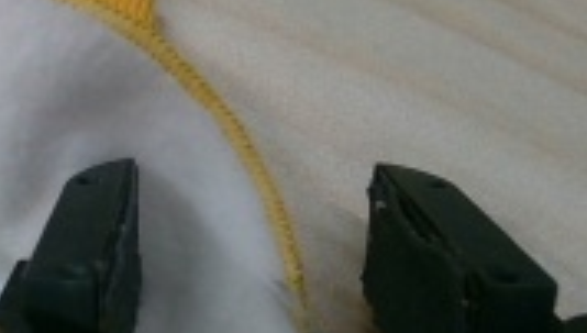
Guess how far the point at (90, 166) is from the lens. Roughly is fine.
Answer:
9 centimeters.
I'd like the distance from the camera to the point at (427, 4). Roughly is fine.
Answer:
13 centimeters.
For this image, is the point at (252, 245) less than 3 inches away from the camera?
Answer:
No.
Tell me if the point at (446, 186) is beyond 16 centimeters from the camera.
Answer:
No.
